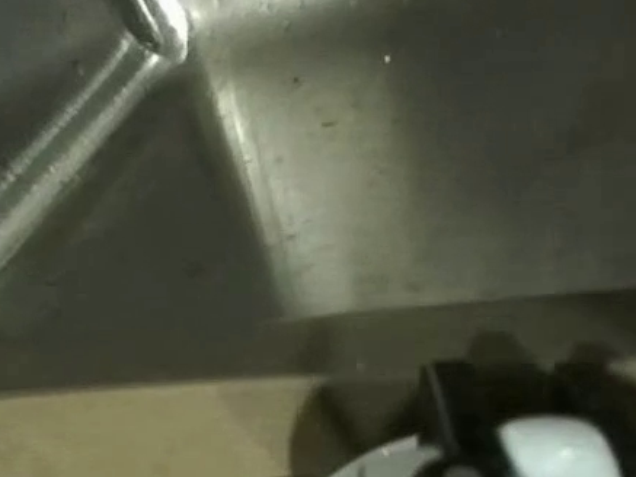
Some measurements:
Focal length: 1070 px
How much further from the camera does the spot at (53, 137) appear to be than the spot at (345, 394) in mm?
about 130 millimetres

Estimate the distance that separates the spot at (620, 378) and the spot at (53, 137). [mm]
about 214 millimetres

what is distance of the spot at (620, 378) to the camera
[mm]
about 182 millimetres

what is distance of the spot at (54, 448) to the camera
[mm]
about 260 millimetres

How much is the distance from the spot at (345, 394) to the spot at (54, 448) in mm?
about 90 millimetres

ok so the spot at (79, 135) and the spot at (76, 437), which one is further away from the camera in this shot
the spot at (79, 135)

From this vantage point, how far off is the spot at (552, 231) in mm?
about 226 millimetres

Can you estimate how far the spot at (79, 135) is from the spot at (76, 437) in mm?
about 123 millimetres

